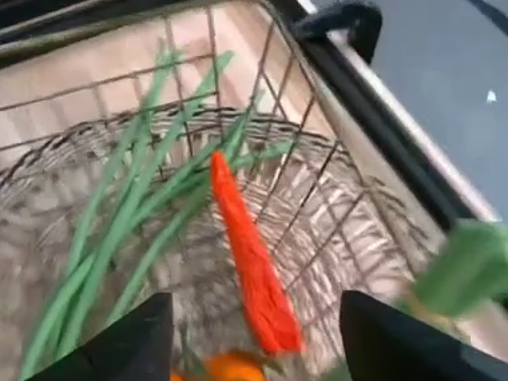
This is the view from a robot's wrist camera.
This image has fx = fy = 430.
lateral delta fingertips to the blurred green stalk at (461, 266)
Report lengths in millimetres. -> right 65 millimetres
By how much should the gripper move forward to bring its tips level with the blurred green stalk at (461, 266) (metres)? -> roughly 0.029 metres
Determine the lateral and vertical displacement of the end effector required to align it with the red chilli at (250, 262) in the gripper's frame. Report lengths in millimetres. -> right 4 millimetres / down 43 millimetres
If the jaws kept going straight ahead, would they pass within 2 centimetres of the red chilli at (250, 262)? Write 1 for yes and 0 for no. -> 0
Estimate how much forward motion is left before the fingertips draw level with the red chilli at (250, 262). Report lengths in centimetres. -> roughly 12.2 centimetres
